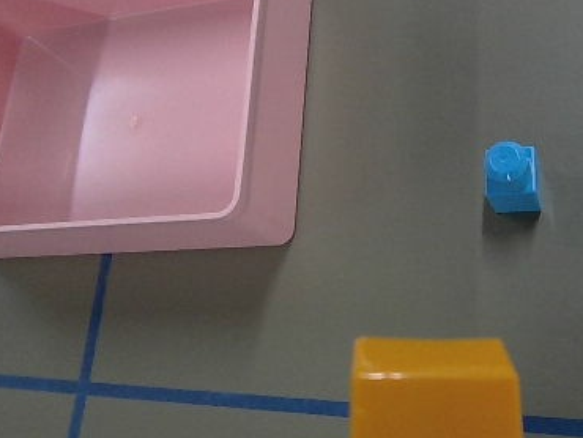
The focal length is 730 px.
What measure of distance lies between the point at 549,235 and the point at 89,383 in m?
0.36

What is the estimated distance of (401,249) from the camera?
0.50 metres

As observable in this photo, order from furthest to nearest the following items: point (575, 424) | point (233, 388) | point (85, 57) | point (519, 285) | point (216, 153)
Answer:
1. point (85, 57)
2. point (216, 153)
3. point (233, 388)
4. point (519, 285)
5. point (575, 424)

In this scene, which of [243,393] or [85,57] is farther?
[85,57]

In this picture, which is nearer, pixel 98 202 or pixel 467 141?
pixel 467 141

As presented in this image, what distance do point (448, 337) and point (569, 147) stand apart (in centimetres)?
15.0

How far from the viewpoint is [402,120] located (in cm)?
52.6

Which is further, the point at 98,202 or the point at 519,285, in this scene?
the point at 98,202

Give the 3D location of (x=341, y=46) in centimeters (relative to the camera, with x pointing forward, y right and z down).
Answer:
(56.7, 3.9, -13.6)

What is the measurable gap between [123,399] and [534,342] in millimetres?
301

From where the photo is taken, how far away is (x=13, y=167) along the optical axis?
0.67m

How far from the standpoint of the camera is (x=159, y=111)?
2.039 feet

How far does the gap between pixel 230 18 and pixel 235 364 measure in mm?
289

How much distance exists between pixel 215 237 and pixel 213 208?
6.7 cm

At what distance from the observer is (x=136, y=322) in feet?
1.88

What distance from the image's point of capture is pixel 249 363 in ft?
1.72

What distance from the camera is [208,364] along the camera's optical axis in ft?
1.76

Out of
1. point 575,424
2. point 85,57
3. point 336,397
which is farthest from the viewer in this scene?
point 85,57

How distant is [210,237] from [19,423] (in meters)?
0.23

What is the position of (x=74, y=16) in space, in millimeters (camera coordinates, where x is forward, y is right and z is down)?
(683, -197, -185)

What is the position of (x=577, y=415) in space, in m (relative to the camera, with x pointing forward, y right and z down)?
(0.423, 0.169, 0.117)

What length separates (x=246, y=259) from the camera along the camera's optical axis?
1.797 feet

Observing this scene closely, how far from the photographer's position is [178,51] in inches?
24.90
